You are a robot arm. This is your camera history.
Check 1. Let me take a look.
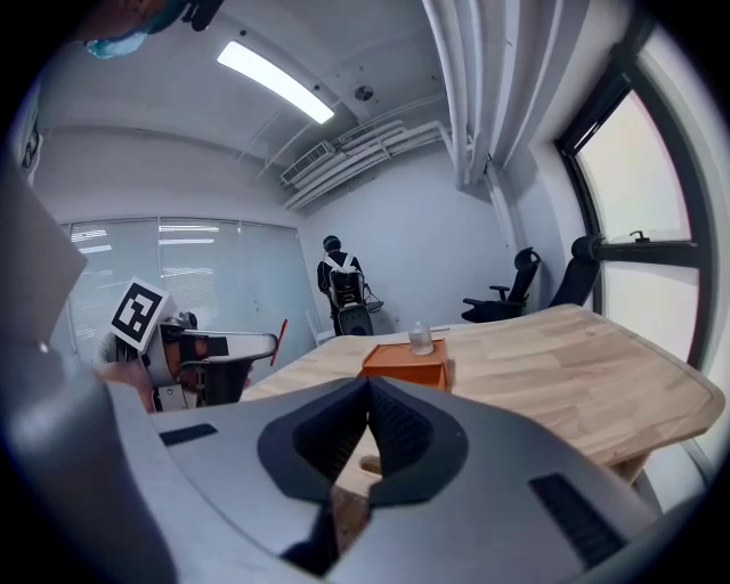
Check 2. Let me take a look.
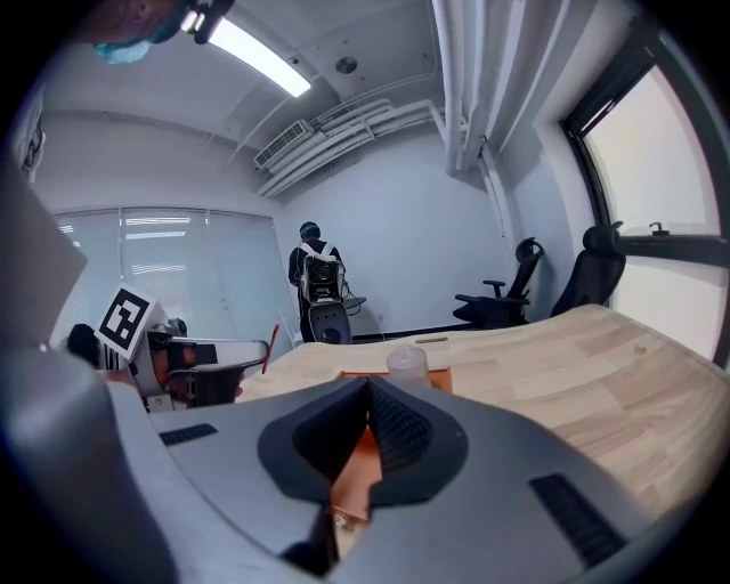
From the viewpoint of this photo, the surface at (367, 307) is 2.5m away.
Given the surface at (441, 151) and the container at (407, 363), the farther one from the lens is the surface at (441, 151).
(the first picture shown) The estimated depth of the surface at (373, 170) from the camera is 2.4m.
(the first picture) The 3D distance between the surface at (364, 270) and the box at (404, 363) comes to 2.3m.
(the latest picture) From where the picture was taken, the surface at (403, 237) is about 2.1m away.
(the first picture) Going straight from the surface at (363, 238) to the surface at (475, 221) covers 1.6m.
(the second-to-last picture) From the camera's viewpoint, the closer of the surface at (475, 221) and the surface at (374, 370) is the surface at (374, 370).
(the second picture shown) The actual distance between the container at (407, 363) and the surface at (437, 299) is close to 2.0m.
